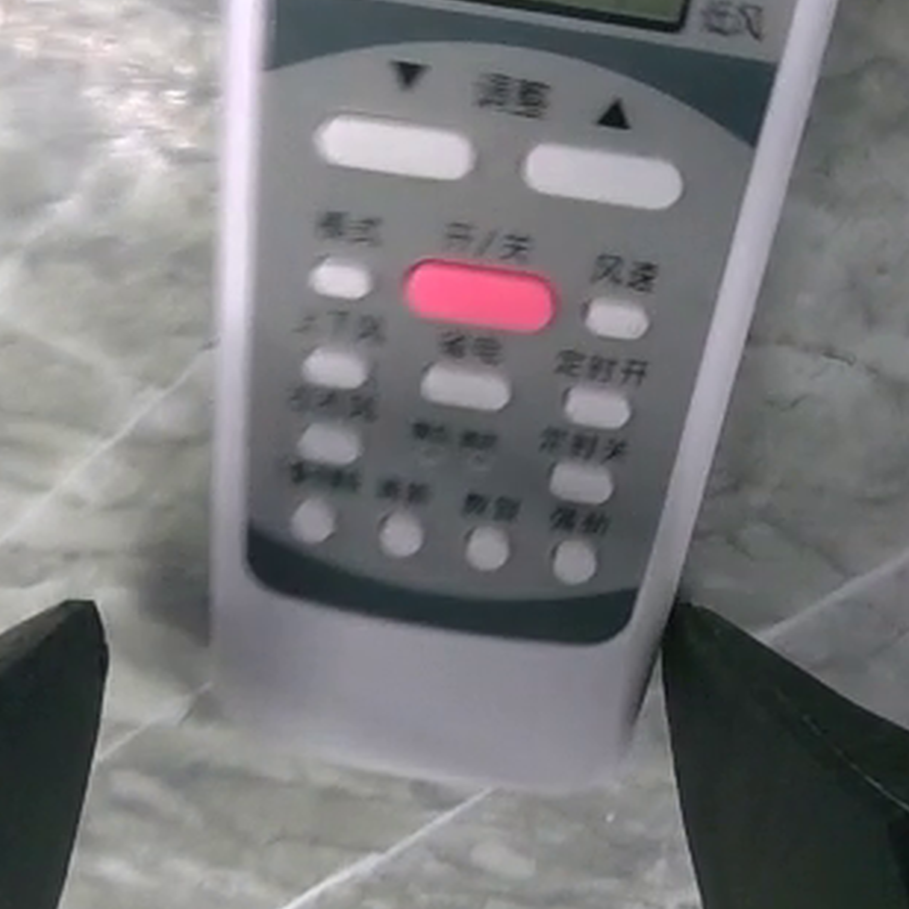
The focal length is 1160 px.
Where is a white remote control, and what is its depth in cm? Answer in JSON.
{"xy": [530, 16], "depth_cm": 9.9}
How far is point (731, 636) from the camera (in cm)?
12.8
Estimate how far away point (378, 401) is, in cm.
11.9
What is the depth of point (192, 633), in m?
0.162
